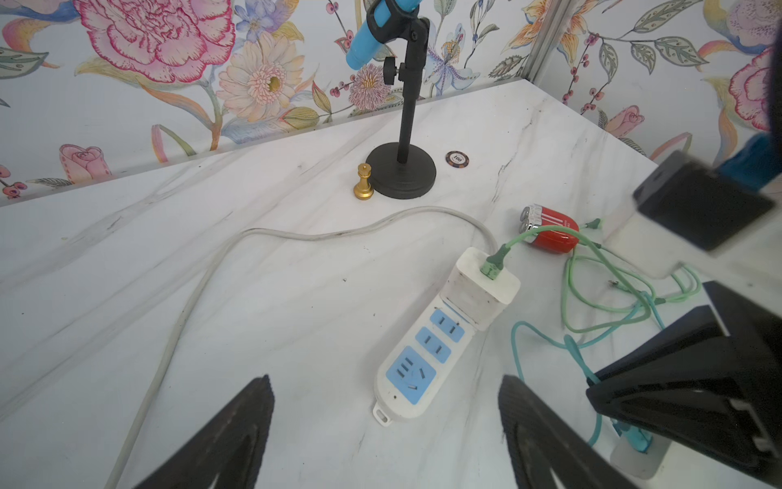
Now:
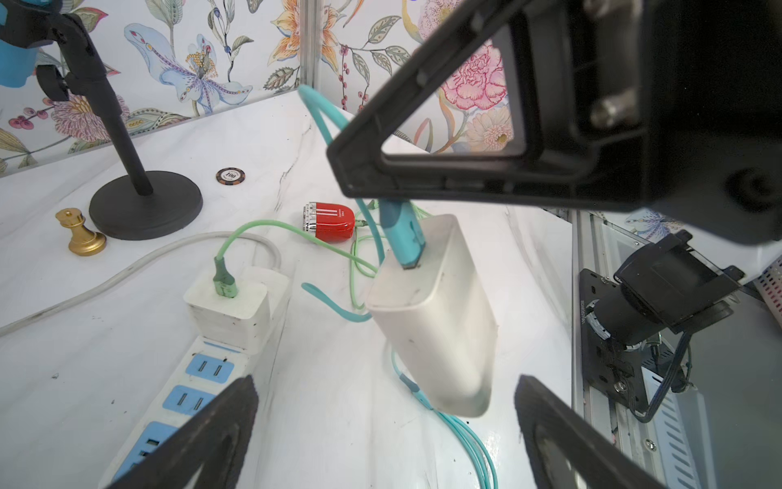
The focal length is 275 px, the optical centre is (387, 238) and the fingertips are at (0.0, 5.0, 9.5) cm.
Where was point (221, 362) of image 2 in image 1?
[455, 324]
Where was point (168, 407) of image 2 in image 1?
[419, 341]
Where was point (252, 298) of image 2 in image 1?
[508, 287]
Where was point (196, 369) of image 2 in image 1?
[437, 321]
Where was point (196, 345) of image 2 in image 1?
[437, 301]
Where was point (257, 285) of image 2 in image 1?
[513, 277]
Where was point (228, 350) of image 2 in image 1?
[461, 317]
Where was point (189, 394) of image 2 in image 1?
[432, 338]
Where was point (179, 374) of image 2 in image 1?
[424, 318]
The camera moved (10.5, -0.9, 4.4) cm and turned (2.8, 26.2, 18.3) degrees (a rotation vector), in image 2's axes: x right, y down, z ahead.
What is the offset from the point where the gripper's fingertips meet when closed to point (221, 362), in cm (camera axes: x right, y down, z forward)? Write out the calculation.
Same point in image 1: (455, 324)
Lens distortion: small
With the camera's turn undone = (455, 324) rotated by (-2.8, -26.2, -18.3) degrees = (355, 331)
Disparity in x = 355 − 221 = 134 px
Pixels from centre = 355 − 387 = -32 px
Depth = (focal length × move right − pixels from centre × move ahead) / disparity = (275 × 10.5 − (-32) × 4.4) / 134 = (2887.5 − (-140.8)) / 134 = 3028.3 / 134 = 22.6 cm
Right of the camera ≈ -13.7 cm
Down from the camera ≈ 9.6 cm
Offset = (right, down, depth) − fingertips = (-13.7, 9.6, 22.6) − (0.0, 5.0, 9.5) = (-13.7, 4.6, 13.1) cm
Between the fingers? no
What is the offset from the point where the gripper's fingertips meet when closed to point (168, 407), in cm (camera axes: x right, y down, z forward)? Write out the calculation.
Same point in image 1: (419, 341)
Lens distortion: small
With the camera's turn undone = (419, 341) rotated by (-2.8, -26.2, -18.3) degrees = (327, 364)
Disparity in x = 327 − 168 = 159 px
Pixels from centre = 327 − 387 = -60 px
Depth = (focal length × move right − pixels from centre × move ahead) / disparity = (275 × 10.5 − (-60) × 4.4) / 159 = (2887.5 − (-264)) / 159 = 3151.5 / 159 = 19.8 cm
Right of the camera ≈ -15.8 cm
Down from the camera ≈ 11.5 cm
Offset = (right, down, depth) − fingertips = (-15.8, 11.5, 19.8) − (0.0, 5.0, 9.5) = (-15.8, 6.5, 10.3) cm
Between the fingers? no
